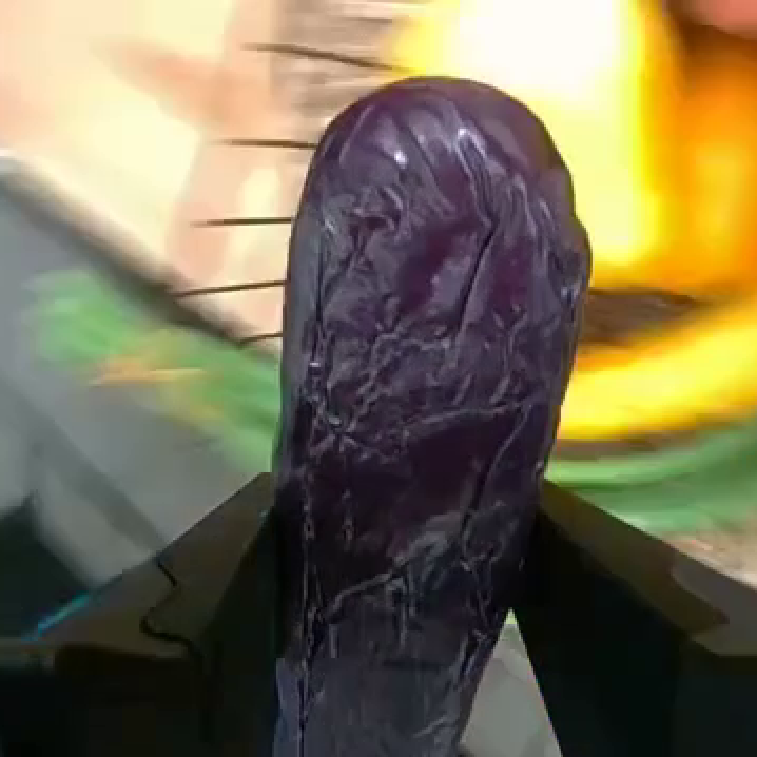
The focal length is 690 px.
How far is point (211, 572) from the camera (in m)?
0.071
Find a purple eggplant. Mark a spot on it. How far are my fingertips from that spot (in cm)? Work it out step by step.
Where the fingertips would meet: at (405, 495), depth ≈ 10.9 cm
Purple eggplant: at (429, 361), depth ≈ 7.8 cm
Ahead = object depth − fingertip depth = 7.8 − 10.9 = -3.1 cm
Right of the fingertips ≈ 0.0 cm
Down from the fingertips ≈ -2.0 cm
Straight-line distance = √(ahead² + right² + down²) = √((-3.1)² + 0.0² + (-2.0)²) = 3.7 cm
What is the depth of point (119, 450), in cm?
206.9
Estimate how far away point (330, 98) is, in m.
0.331
